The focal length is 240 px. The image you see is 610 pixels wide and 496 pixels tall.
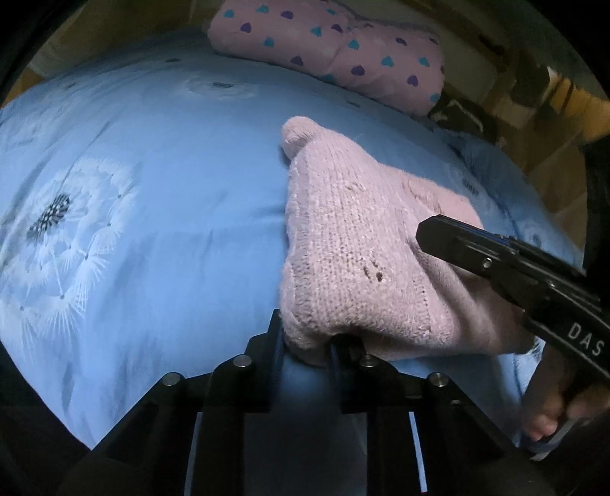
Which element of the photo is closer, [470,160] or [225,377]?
[225,377]

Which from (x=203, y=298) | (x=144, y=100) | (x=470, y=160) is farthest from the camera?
(x=470, y=160)

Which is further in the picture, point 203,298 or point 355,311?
point 203,298

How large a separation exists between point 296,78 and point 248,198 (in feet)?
1.868

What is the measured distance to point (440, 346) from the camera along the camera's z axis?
11.0 centimetres

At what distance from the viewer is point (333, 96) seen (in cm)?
51.7

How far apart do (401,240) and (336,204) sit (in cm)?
4.3

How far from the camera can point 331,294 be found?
0.318 feet

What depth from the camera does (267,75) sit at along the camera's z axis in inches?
18.87

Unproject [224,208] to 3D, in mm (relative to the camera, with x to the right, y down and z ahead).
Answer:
(-64, -38, 175)

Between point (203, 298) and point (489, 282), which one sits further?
point (203, 298)

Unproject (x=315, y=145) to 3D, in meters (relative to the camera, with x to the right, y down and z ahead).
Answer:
(0.009, -0.090, 0.175)

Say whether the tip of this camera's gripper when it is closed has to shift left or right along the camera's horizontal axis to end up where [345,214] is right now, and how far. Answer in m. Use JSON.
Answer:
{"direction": "right", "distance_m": 0.022}

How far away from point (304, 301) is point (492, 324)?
0.133 metres

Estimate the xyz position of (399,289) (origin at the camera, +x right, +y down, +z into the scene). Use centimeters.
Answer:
(4.6, 1.6, 10.7)

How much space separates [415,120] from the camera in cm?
70.4

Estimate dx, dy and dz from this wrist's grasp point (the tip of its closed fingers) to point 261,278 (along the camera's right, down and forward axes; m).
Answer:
(-0.027, -0.021, 0.017)

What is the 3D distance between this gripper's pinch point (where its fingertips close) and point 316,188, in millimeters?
77

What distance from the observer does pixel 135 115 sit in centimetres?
22.3

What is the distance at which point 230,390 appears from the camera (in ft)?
0.201

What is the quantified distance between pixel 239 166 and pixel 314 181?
0.107 metres

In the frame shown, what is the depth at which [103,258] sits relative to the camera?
0.111m

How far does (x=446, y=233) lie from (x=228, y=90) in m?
0.431

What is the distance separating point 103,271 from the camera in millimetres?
107

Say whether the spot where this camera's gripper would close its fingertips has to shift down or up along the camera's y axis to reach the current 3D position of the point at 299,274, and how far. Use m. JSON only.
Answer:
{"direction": "up", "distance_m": 0.026}

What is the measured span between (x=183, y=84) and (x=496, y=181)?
839mm

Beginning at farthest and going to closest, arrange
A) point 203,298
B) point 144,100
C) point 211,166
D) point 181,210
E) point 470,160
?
point 470,160, point 144,100, point 211,166, point 181,210, point 203,298
